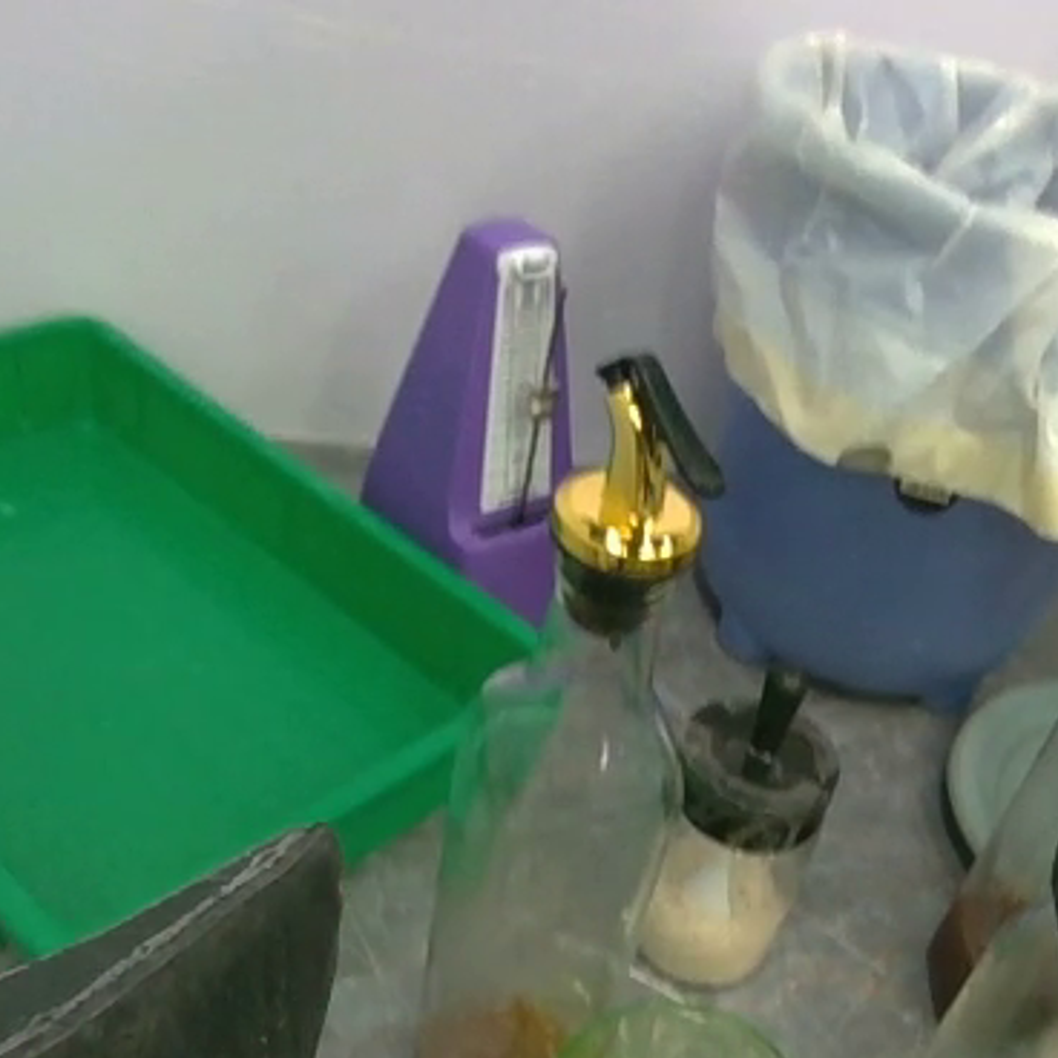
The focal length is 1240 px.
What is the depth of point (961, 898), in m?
0.530
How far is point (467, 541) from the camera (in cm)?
59.8
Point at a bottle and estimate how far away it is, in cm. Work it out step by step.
Pixel: (564, 777)
Endpoints: (468, 738), (678, 800)
Span in the image = √((678 - 468)² + (800 - 738)²) = 219 px
Physical span ≈ 5.9 cm
Distance from the camera = focal length · physical span / span in the image = 1240 · 5.9 / 219 = 33.4 cm
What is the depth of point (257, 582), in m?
0.633
